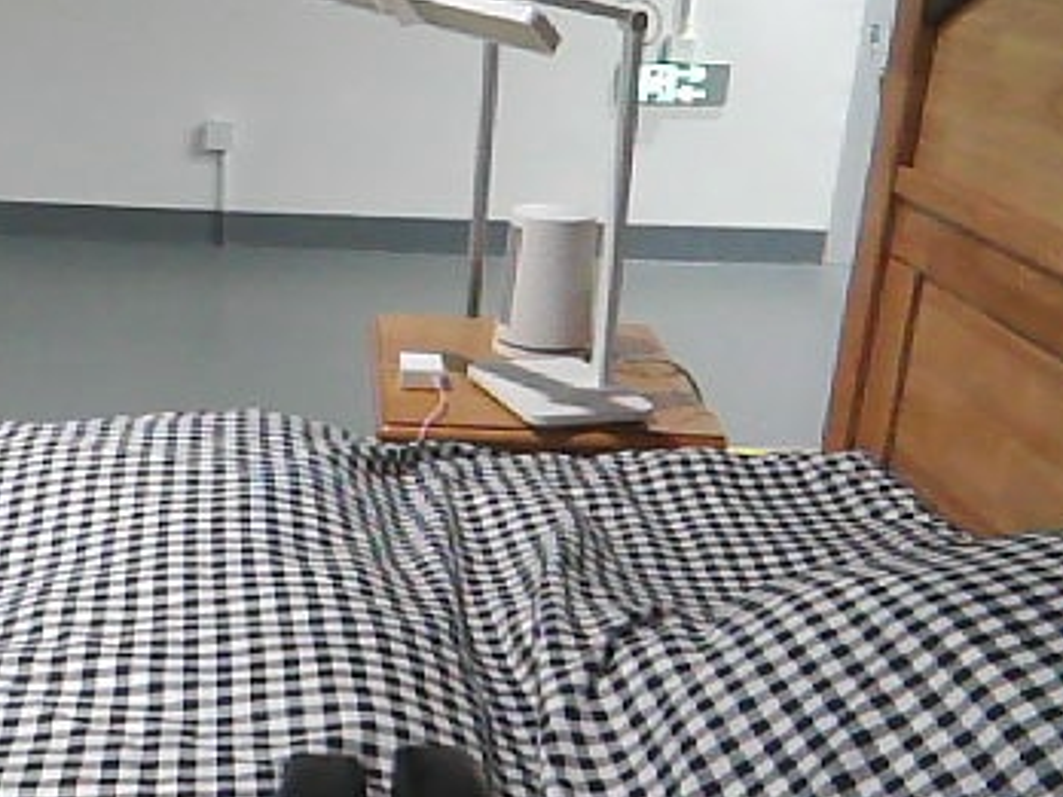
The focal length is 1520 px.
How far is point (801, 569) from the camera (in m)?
1.262
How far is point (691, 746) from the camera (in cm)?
87.9
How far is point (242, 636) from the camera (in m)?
1.002
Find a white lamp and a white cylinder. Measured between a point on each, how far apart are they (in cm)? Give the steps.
White lamp: at (453, 1), depth ≈ 143.9 cm
White cylinder: at (551, 273), depth ≈ 193.3 cm
Gap across the image ≈ 23.7 cm
Depth gap = 193.3 - 143.9 = 49.4 cm
Total distance = sqrt(gap across the image^2 + depth gap^2) = sqrt(23.7^2 + 49.4^2) = 54.8 cm
